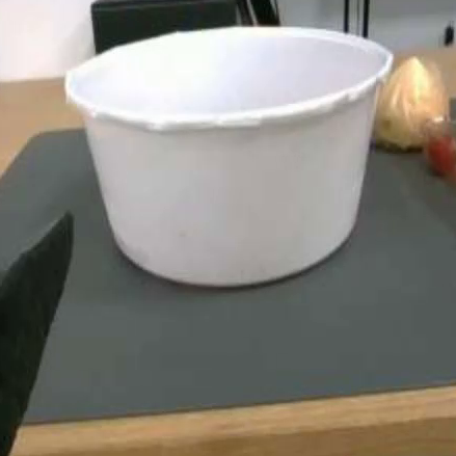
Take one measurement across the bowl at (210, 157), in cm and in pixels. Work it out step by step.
True size ≈ 18.5 cm
Endpoints: (91, 157), (367, 157)
Size in pixels = 367 - 91 = 276 px
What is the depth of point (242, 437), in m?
0.248
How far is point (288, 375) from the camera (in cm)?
27.6
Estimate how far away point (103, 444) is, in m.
0.250
